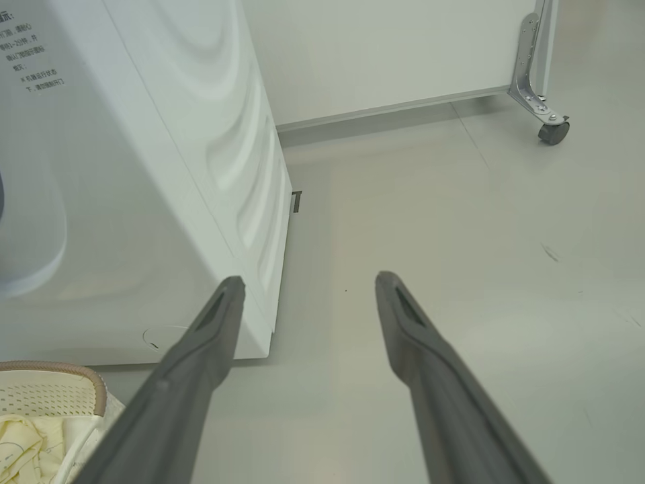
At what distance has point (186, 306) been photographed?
370mm

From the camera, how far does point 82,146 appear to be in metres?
0.225

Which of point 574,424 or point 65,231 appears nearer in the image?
point 65,231

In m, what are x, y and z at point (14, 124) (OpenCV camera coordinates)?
(-0.234, -0.089, 0.230)

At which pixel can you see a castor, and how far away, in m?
[553, 130], 0.658 m

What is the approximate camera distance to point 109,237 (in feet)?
0.948

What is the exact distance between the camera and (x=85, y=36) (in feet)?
0.614

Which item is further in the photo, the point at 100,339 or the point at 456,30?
the point at 456,30

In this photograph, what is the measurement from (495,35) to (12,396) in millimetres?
1045

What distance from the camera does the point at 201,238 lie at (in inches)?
12.12

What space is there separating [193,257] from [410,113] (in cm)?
75.8

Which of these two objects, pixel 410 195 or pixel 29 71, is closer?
pixel 29 71

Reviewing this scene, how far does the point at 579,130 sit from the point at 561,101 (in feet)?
0.422

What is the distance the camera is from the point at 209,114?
349 mm

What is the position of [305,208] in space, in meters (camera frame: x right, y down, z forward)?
(-0.039, -0.072, 0.713)

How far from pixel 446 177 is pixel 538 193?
16.7cm

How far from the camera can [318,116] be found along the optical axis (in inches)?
30.41

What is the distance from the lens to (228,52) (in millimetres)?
419
